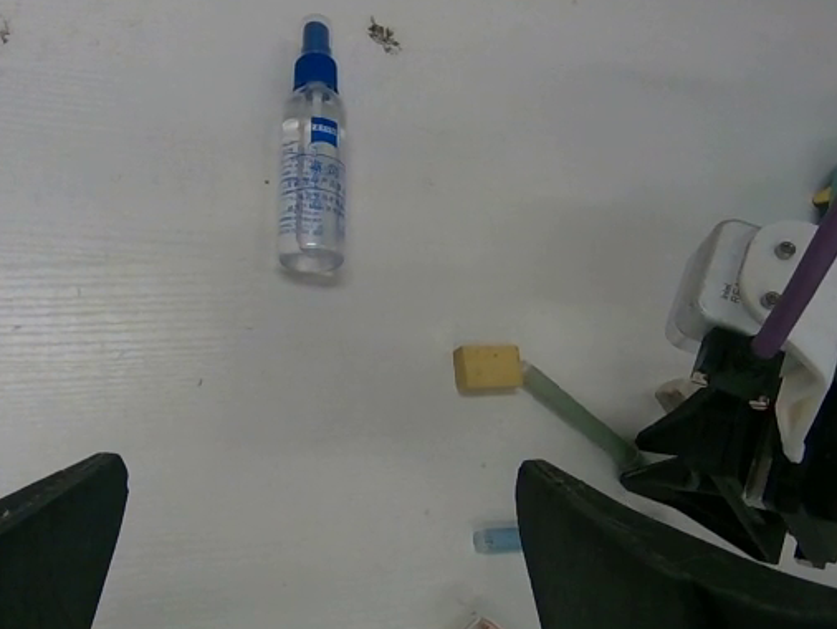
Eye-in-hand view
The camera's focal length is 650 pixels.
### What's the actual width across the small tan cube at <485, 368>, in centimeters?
about 2.5 cm

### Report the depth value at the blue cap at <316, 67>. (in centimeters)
about 32.1 cm

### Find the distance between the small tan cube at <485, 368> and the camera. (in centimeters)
about 33.0 cm

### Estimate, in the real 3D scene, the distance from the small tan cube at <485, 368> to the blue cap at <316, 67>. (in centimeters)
about 17.3 cm

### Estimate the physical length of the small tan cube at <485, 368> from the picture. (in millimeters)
about 35 mm

